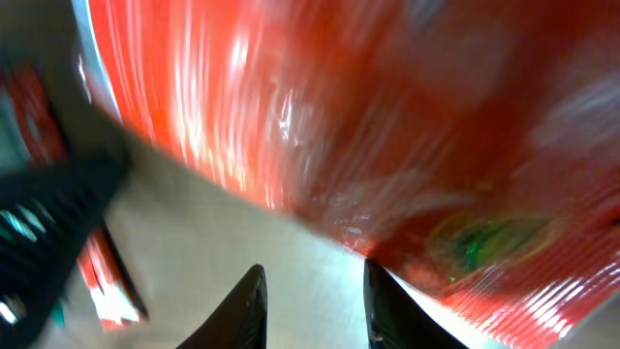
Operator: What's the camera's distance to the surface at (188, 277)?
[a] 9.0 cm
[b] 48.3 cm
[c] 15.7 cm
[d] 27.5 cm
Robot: c
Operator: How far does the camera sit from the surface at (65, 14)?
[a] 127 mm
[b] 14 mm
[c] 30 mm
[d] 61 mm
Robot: a
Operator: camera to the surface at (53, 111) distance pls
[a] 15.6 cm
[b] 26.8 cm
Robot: a
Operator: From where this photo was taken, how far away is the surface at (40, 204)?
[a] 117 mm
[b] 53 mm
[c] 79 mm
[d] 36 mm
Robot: a
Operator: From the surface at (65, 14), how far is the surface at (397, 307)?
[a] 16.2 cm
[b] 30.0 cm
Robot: a
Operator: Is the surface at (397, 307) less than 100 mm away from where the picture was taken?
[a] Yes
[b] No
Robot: a
